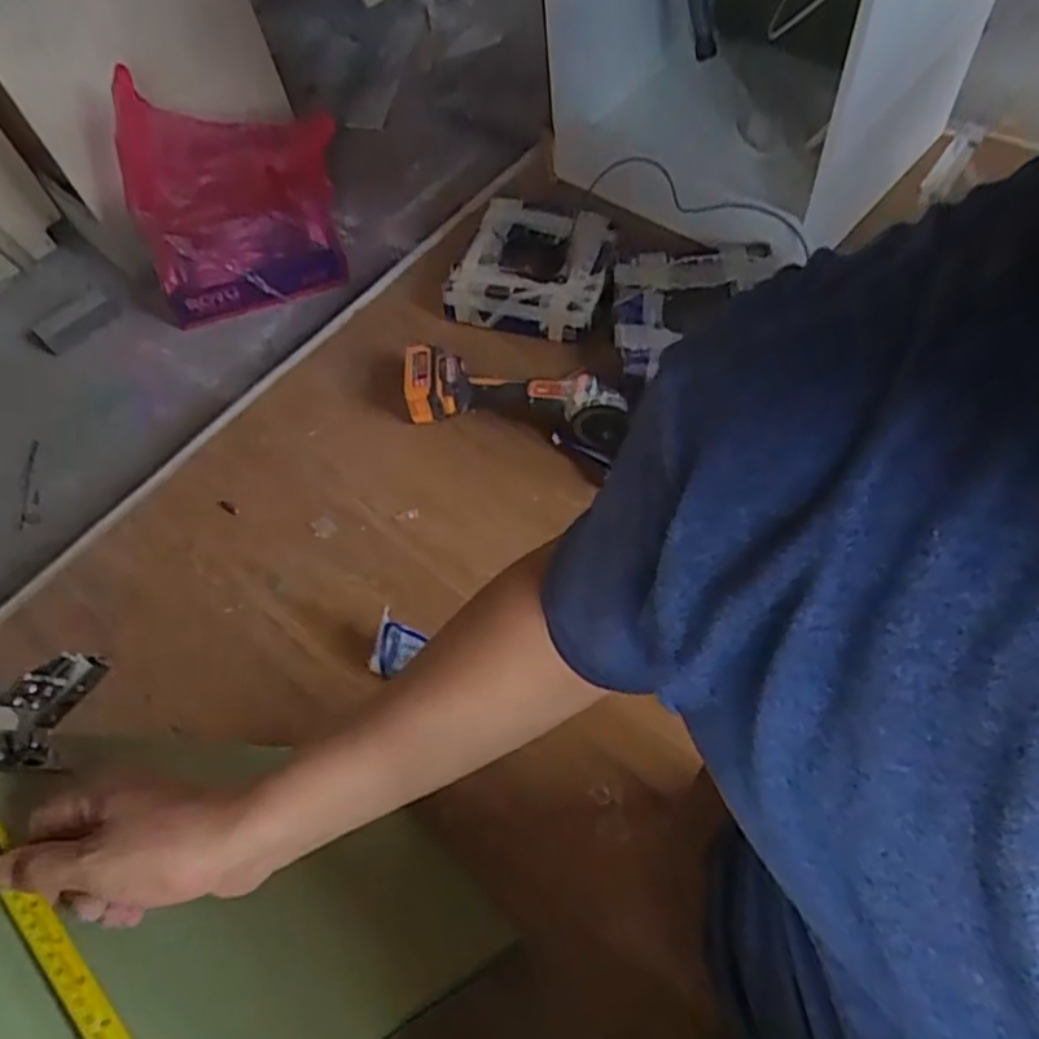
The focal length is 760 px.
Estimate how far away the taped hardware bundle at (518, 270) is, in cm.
138.7
